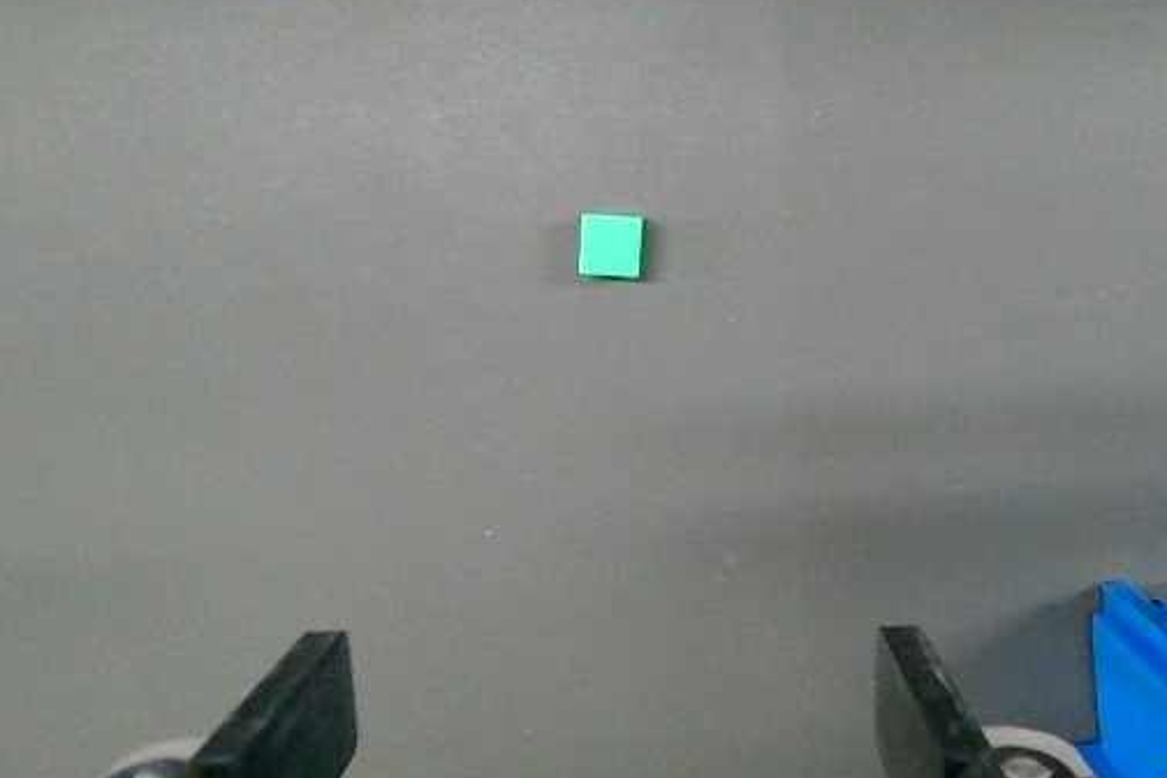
[request] From the green cube at (612, 248), how far is the bare tabletop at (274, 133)?
(a) 0.059 metres
(b) 0.432 metres
(c) 0.223 metres
(d) 0.115 metres
[reply] (c) 0.223 metres
[request] the green cube how wide
(a) 0.040 metres
(b) 0.076 metres
[reply] (a) 0.040 metres
[request] Depth reading at the green cube?
(a) 0.529 metres
(b) 0.776 metres
(c) 1.137 metres
[reply] (a) 0.529 metres
